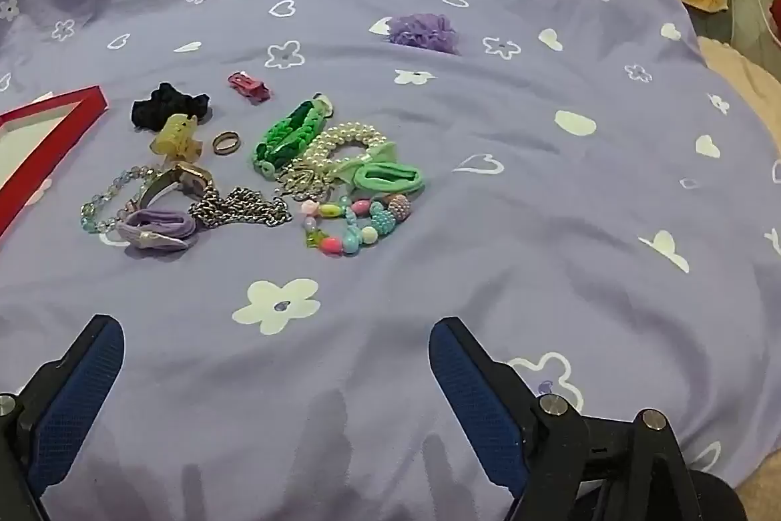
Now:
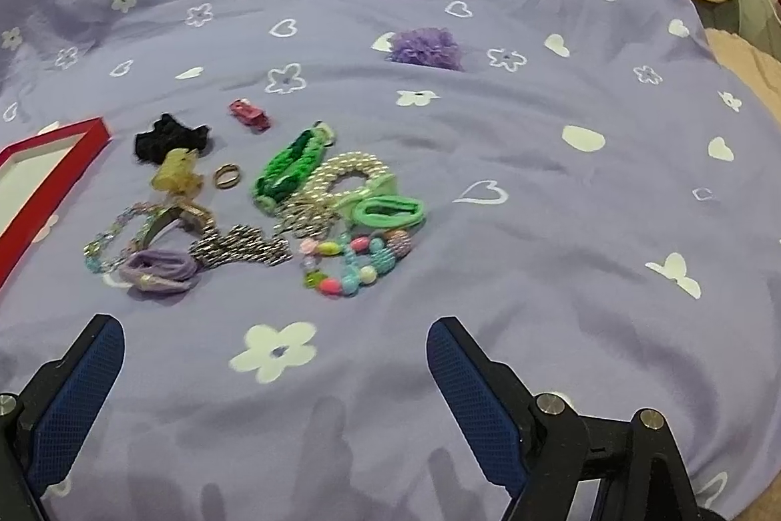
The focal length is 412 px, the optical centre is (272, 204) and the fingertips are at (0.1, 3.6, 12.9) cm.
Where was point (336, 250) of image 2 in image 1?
[337, 212]
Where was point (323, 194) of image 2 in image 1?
[323, 160]
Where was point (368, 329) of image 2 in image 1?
[369, 286]
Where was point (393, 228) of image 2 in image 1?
[393, 192]
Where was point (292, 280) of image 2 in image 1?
[294, 239]
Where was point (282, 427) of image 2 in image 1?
[285, 380]
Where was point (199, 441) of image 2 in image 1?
[200, 395]
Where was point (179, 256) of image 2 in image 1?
[179, 215]
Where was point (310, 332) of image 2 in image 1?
[313, 288]
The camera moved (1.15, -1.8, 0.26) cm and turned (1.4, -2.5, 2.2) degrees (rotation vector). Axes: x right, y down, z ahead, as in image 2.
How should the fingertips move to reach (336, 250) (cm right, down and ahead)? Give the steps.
Same point in image 1: (337, 212)
Lens distortion: small
With the camera's turn undone = (337, 212) rotated by (-1.4, 2.5, -2.2) degrees = (356, 219)
Disparity in y = 219 − 250 = -31 px
Pixels from centre = 219 − 204 = 15 px
Depth = (focal length × move down − pixels from centre × move ahead) / disparity = (412 × (-1.8) − 15 × 0.26) / (-31) = (-741.6 − 3.9) / (-31) = -745.5 / (-31) = 24.0 cm
Right of the camera = (x − centre x) × depth / focal length = (336 − 272) × 24.0 / 412 = 3.7 cm
Down from the camera = (y − centre y) × depth / focal length = (250 − 204) × 24.0 / 412 = 2.7 cm
From the fingertips = (right, down, depth) − fingertips = (3.7, 2.7, 24.0) − (0.1, 3.6, 12.9) = (3.6, -0.9, 11.1) cm
Between the fingers? no
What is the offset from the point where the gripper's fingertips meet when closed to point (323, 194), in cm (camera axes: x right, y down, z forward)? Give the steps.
Same point in image 1: (323, 160)
Lens distortion: small
With the camera's turn undone = (323, 160) rotated by (-1.4, 2.5, -2.2) degrees = (340, 168)
Disparity in y = 168 − 194 = -26 px
Pixels from centre = 168 − 204 = -36 px
Depth = (focal length × move down − pixels from centre × move ahead) / disparity = (412 × (-1.8) − (-36) × 0.26) / (-26) = (-741.6 − (-9.36)) / (-26) = -732.24 / (-26) = 28.2 cm
Right of the camera = (x − centre x) × depth / focal length = (323 − 272) × 28.2 / 412 = 3.5 cm
Down from the camera = (y − centre y) × depth / focal length = (194 − 204) × 28.2 / 412 = -0.7 cm
From the fingertips = (right, down, depth) − fingertips = (3.5, -0.7, 28.2) − (0.1, 3.6, 12.9) = (3.4, -4.3, 15.3) cm
Between the fingers? no
